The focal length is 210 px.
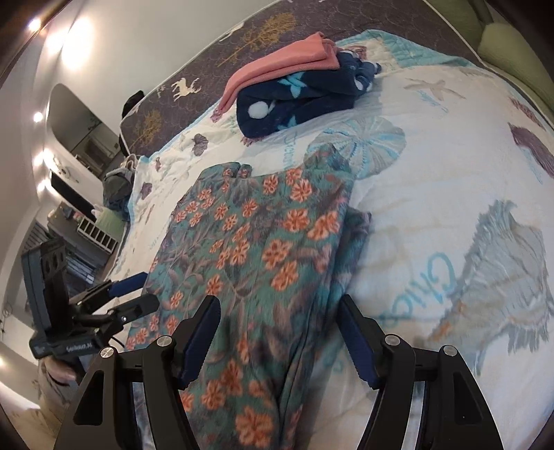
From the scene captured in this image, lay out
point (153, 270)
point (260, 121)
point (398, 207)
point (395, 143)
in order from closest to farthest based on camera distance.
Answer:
1. point (398, 207)
2. point (395, 143)
3. point (153, 270)
4. point (260, 121)

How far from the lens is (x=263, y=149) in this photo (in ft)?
0.870

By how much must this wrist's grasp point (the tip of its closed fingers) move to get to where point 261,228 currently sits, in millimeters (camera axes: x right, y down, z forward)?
(-12, -46, 13)

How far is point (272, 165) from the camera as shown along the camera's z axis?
0.226m

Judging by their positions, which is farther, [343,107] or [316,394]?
[343,107]

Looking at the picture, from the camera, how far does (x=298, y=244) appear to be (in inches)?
4.45

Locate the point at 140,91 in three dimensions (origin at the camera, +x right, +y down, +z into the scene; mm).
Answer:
(-963, -1054, 972)

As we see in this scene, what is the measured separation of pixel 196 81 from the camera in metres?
0.815

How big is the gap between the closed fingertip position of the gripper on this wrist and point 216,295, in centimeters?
4.2

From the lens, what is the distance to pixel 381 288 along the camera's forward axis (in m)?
0.099

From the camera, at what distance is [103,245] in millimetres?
3112

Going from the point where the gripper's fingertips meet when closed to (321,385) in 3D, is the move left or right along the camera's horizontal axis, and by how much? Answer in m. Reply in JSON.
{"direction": "right", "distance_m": 0.020}

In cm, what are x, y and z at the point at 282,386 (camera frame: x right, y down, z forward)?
(0.2, 6.4, 8.0)

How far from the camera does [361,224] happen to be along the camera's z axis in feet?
0.395

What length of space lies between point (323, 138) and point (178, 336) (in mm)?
222

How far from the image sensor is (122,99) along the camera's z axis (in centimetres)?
104.1

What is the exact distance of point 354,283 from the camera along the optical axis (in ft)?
0.357

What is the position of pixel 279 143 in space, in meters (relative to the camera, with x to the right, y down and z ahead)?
(0.001, -0.127, 0.253)

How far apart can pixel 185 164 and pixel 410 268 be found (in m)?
0.868

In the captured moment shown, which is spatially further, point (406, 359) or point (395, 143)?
point (395, 143)

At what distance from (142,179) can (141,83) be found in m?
0.762

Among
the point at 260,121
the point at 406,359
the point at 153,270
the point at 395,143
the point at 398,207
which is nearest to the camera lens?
the point at 406,359

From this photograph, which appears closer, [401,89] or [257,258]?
[257,258]

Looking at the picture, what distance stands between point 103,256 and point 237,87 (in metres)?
4.495

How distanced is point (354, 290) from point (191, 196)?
227 mm

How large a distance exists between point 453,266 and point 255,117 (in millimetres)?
292

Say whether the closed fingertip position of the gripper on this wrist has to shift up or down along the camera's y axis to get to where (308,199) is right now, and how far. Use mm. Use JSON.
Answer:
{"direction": "up", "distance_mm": 63}
